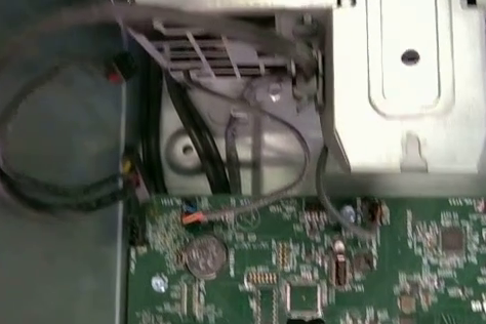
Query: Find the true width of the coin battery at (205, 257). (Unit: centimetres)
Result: 2.0
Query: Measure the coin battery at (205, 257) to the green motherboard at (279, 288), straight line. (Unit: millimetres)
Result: 40
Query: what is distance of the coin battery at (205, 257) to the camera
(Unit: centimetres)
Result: 19.8
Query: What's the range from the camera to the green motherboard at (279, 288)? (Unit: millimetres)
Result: 202
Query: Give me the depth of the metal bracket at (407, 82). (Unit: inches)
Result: 4.9
